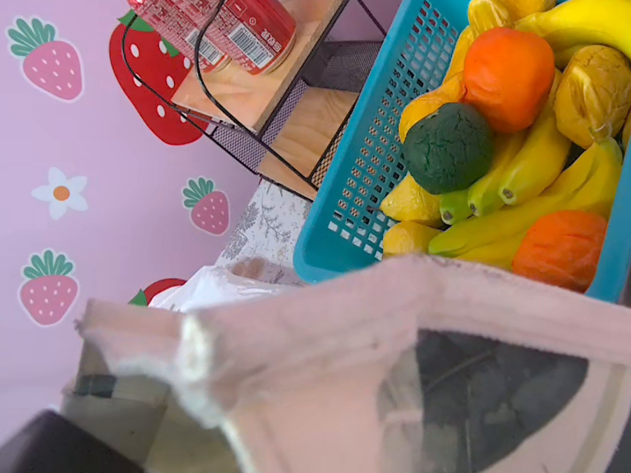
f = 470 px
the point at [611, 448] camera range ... 112 millimetres.
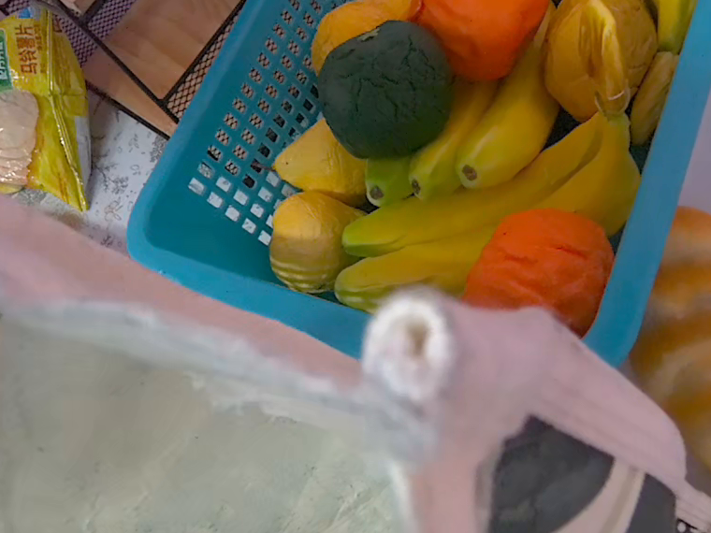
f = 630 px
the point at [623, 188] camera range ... 279 millimetres.
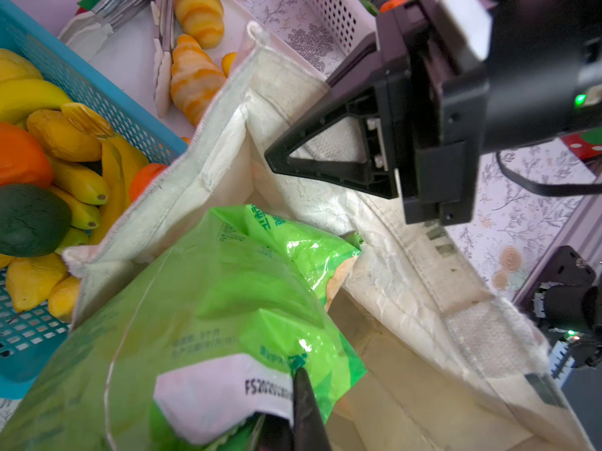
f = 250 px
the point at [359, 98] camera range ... 113 millimetres.
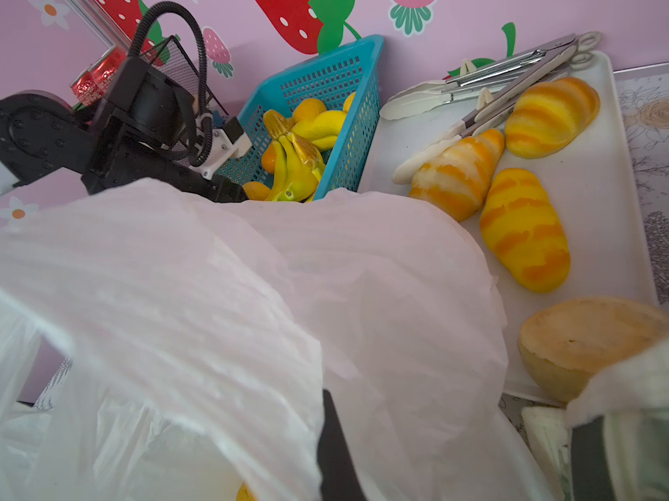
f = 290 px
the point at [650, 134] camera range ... 294 millimetres.
